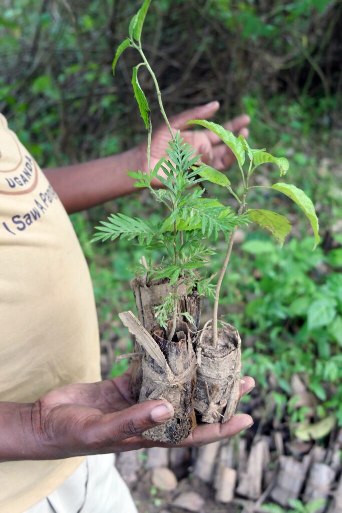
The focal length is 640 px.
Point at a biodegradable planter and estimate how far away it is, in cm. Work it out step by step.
Pixel: (218, 374)
Endpoints: (213, 423), (222, 322)
Span in the image = sqrt((222 - 213)^2 + (423 - 322)^2) = 101 px
Actual span: about 8.2 cm
Distance = focal length * actual span / span in the image = 640 * 8.2 / 101 = 52.0 cm
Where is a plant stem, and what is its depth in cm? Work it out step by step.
Pixel: (223, 270)
Endpoints: (213, 345), (247, 185)
Span in the image = sqrt((247 - 213)^2 + (345 - 185)^2) = 164 px
Actual span: about 12.2 cm
Distance = focal length * actual span / span in the image = 640 * 12.2 / 164 = 47.6 cm
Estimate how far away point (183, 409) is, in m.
0.515
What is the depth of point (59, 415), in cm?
49.5
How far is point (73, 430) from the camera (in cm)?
47.7
